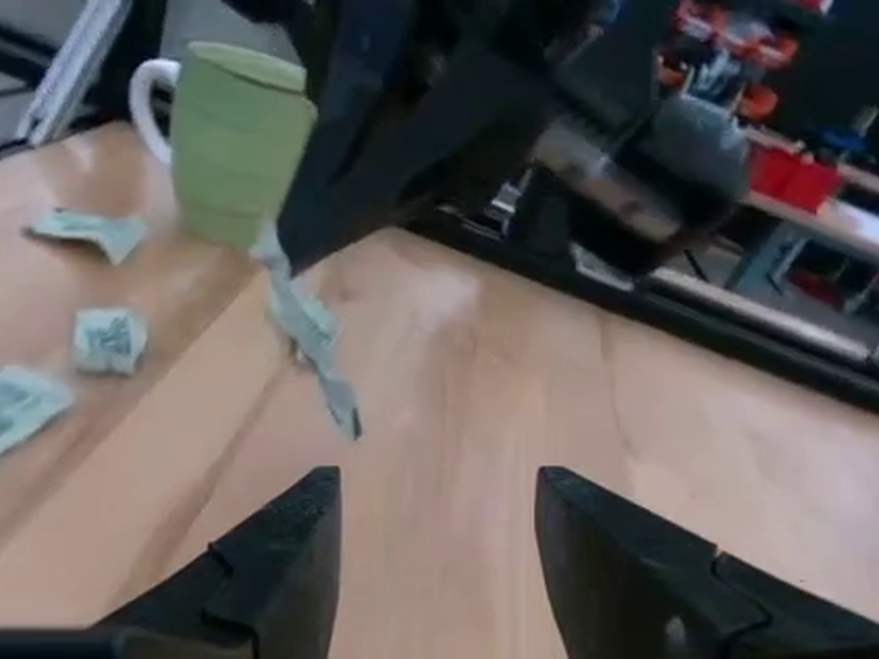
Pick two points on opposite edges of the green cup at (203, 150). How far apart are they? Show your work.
Actual size ≈ 10.5 cm
Endpoints: (180, 212), (242, 49)
Size in pixels = √((242 - 180)² + (212 - 49)²) = 174 px
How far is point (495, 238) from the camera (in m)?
0.538
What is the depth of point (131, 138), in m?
0.522
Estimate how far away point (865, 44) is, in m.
3.232
